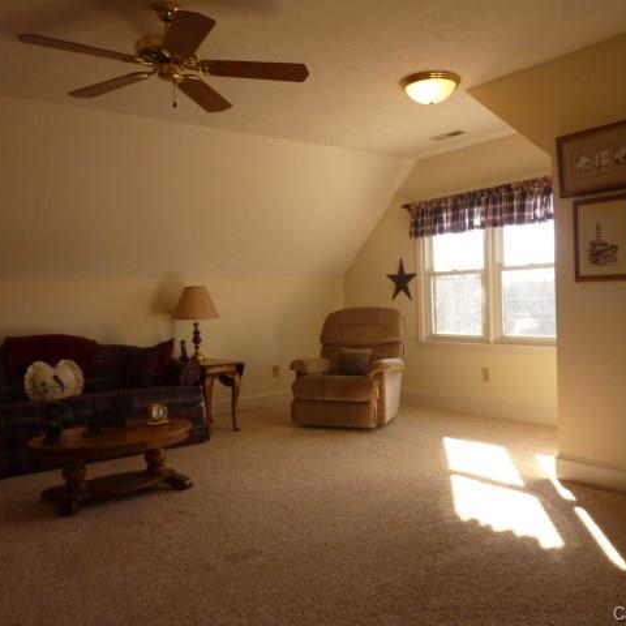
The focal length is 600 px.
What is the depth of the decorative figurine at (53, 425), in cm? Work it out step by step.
Opposite edges: (51, 402), (55, 444)
Real size ≈ 23.5 cm
Apparent size = √((55 - 51)² + (444 - 402)²) = 42 px
Depth = focal length · real size / apparent size = 600 · 23.5 / 42 = 335.7 cm
